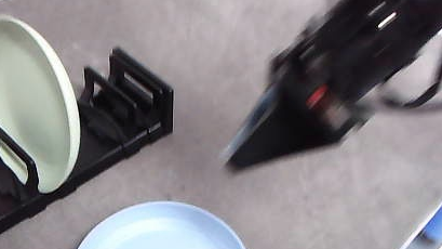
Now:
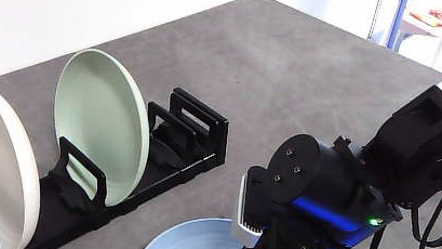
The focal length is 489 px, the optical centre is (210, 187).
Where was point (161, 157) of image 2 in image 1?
[102, 130]
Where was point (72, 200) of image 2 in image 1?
[3, 185]
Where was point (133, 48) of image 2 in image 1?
out of view
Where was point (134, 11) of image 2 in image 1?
out of view
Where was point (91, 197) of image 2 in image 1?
[23, 182]
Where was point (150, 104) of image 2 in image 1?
[87, 70]
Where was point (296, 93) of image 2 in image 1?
[252, 45]
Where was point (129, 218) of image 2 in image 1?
[67, 201]
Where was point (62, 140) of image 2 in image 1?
out of view
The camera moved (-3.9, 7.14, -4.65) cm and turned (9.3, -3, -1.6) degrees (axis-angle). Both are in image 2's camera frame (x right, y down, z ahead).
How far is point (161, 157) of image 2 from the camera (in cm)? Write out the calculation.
Match in image 1: (102, 130)
Lens distortion: small
Without the rotation = (102, 130) rotated by (-9.3, 3, 1.6) degrees = (130, 207)
Disparity in y = 207 - 157 = 50 px
Pixels from centre = 207 - 187 = 20 px
Depth = (focal length × move down - pixels from centre × move ahead) / disparity = (489 × 7.14 - 20 × (-4.65)) / 50 = (3491.46 - (-93)) / 50 = 3584.46 / 50 = 71.7 cm
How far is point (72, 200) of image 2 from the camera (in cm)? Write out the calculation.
Match in image 1: (3, 185)
Lens distortion: small
Without the rotation = (3, 185) rotated by (-9.3, 3, 1.6) degrees = (29, 259)
Disparity in y = 259 - 200 = 59 px
Pixels from centre = 259 - 187 = 72 px
Depth = (focal length × move down - pixels from centre × move ahead) / disparity = (489 × 7.14 - 72 × (-4.65)) / 59 = (3491.46 - (-334.8)) / 59 = 3826.26 / 59 = 64.9 cm
